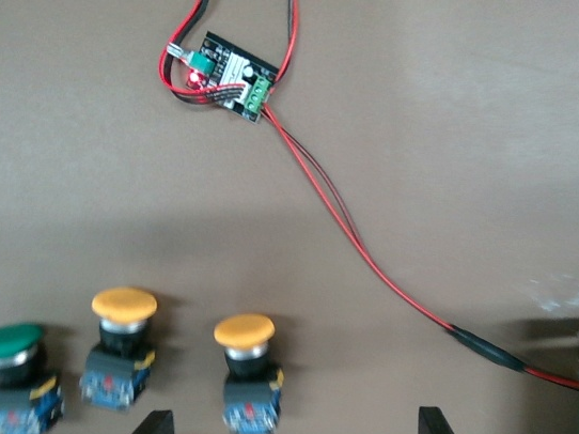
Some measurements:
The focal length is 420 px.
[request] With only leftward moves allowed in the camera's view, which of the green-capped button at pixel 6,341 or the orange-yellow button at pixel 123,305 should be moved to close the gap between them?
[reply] the orange-yellow button
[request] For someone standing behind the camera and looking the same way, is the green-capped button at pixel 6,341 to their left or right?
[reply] left
